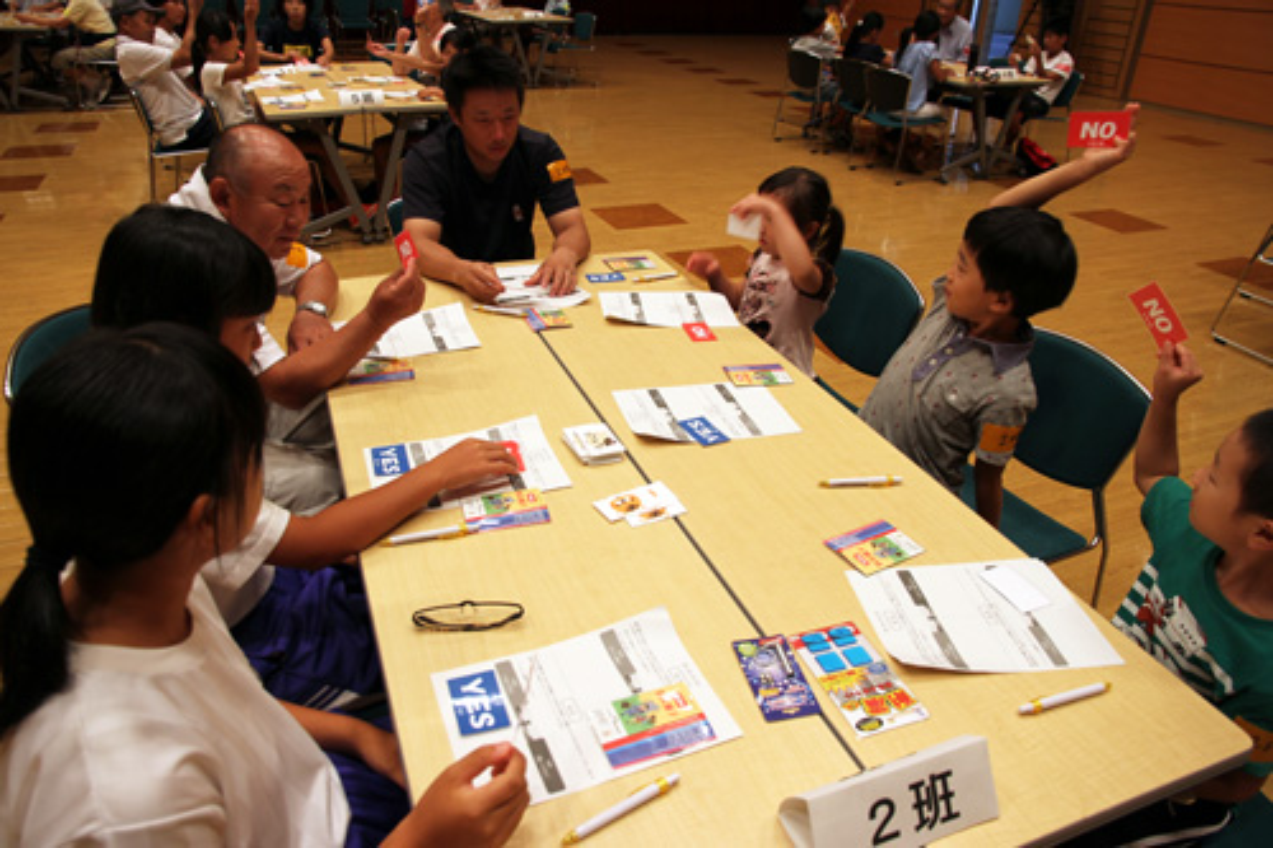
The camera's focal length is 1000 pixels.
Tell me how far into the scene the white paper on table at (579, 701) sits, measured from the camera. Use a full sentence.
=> Seen from the camera, the white paper on table at (579, 701) lies at a depth of 103.6 centimeters.
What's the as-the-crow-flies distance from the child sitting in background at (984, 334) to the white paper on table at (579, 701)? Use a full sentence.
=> Measured point to point, the child sitting in background at (984, 334) and the white paper on table at (579, 701) are 96.5 centimeters apart.
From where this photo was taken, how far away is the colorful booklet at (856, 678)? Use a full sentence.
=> The depth of the colorful booklet at (856, 678) is 108.5 centimeters.
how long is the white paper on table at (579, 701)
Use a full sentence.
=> Physically, the white paper on table at (579, 701) is about 27.7 centimeters in length.
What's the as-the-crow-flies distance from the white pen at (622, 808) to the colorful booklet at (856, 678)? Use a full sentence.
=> The estimated distance from the colorful booklet at (856, 678) to the white pen at (622, 808) is 30.7 centimeters.
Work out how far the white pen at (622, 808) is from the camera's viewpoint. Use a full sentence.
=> The image puts the white pen at (622, 808) at a depth of 92.9 centimeters.
